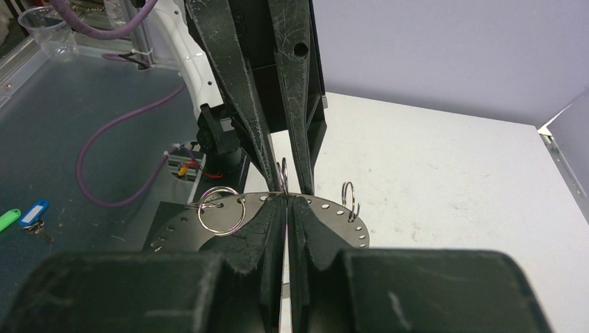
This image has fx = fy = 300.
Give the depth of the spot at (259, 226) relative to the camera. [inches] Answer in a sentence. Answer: The spot at (259, 226) has a depth from the camera of 4.0 in.
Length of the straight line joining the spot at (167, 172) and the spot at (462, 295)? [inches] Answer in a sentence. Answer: The straight-line distance between the spot at (167, 172) and the spot at (462, 295) is 22.6 in.
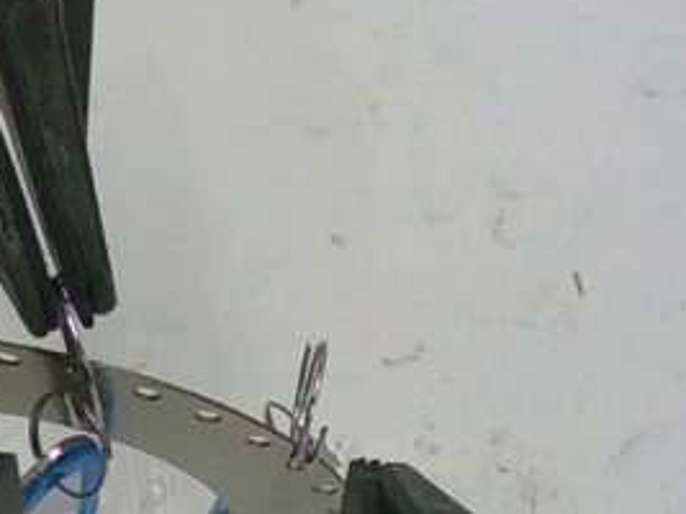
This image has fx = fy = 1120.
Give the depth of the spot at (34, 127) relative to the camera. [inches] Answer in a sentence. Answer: The spot at (34, 127) has a depth from the camera of 5.9 in.
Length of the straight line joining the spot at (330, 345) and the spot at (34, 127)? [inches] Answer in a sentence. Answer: The straight-line distance between the spot at (330, 345) and the spot at (34, 127) is 12.9 in.
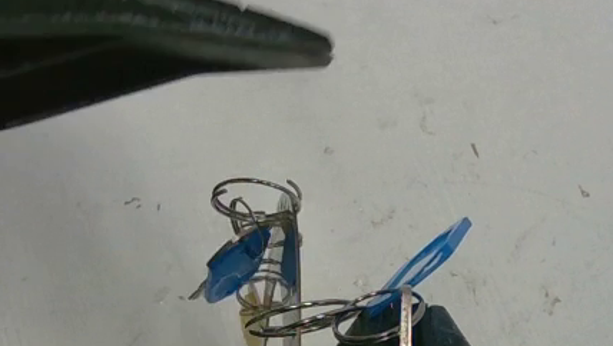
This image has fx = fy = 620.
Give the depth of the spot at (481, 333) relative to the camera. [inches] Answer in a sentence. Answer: The spot at (481, 333) has a depth from the camera of 15.6 in.
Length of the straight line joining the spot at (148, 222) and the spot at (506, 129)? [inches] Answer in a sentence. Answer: The straight-line distance between the spot at (148, 222) and the spot at (506, 129) is 10.4 in.
